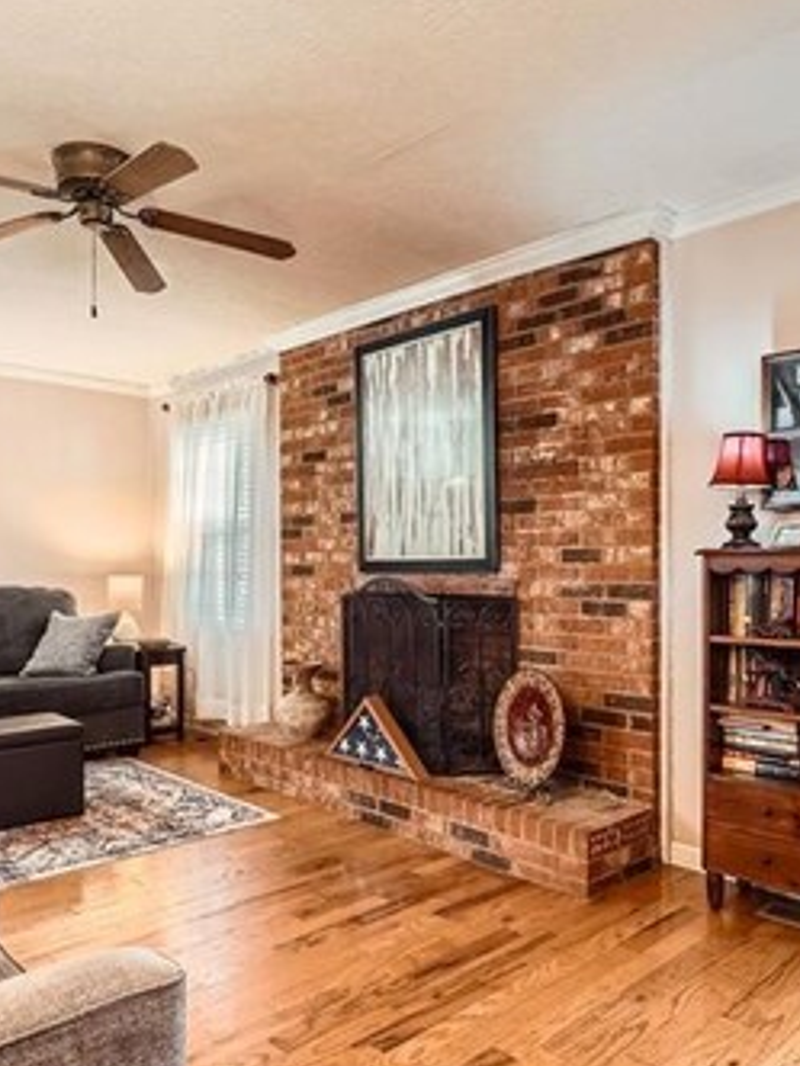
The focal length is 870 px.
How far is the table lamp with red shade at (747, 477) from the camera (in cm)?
272.9
